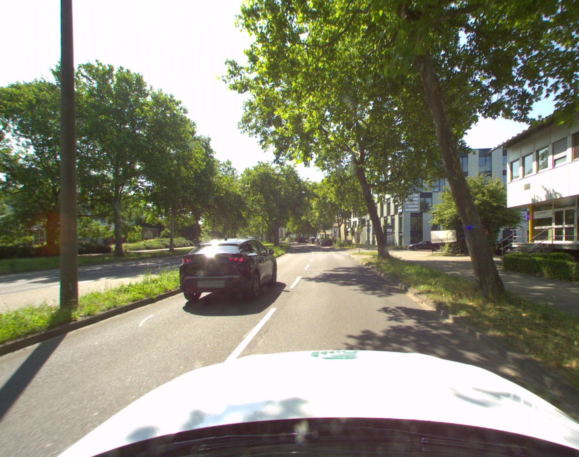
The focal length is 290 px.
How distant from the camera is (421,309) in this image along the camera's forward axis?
5995 mm

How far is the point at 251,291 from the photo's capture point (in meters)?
7.50

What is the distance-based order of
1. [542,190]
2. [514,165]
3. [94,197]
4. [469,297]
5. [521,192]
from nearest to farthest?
[469,297], [542,190], [521,192], [514,165], [94,197]

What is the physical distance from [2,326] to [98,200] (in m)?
34.7

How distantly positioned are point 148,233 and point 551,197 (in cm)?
6773

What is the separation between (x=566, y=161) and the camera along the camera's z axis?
593 inches

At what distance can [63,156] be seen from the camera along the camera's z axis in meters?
6.95

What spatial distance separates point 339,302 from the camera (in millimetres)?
7155

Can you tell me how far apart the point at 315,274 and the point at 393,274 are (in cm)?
391

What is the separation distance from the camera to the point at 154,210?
4473 centimetres

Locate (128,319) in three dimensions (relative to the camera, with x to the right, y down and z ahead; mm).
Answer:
(-3286, 1896, 6638)

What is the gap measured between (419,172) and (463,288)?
14.4m

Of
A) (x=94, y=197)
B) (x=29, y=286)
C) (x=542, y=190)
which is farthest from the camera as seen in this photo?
(x=94, y=197)

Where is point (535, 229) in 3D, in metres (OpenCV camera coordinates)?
(17.52, 0.05, 18.73)

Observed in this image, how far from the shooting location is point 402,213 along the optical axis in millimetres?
54672

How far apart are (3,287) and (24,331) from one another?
405 inches

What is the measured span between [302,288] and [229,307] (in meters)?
3.15

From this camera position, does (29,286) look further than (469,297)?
Yes

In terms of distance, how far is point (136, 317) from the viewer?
22.6 feet

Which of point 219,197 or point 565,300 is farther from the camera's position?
point 219,197

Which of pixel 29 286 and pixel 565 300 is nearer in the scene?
pixel 565 300

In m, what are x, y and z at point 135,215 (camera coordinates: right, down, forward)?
(-21.76, -1.70, 46.29)

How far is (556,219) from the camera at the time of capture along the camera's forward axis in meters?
16.7
